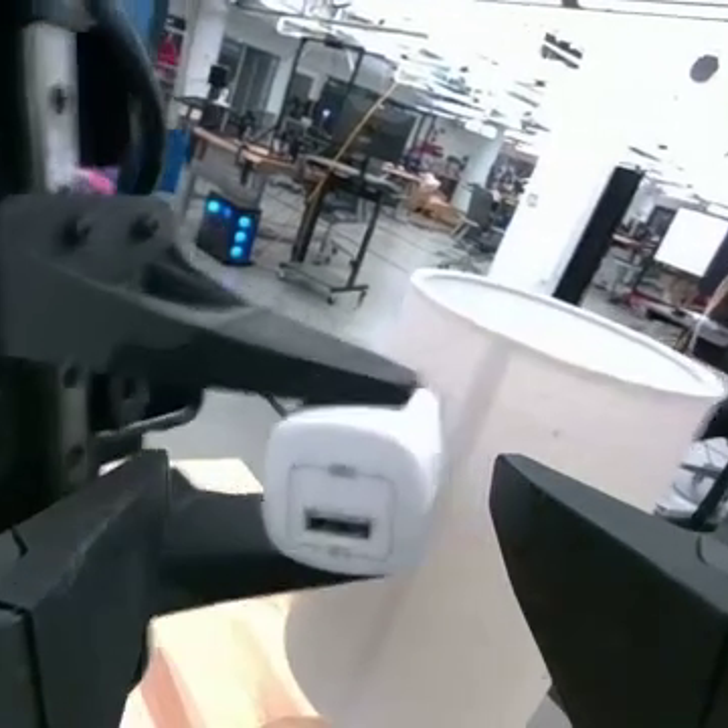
Prompt: Please tell me the depth of the charger block at pixel (350, 476) as seen from the camera. (in centimeters) Leave out the unit.
Response: 12.0

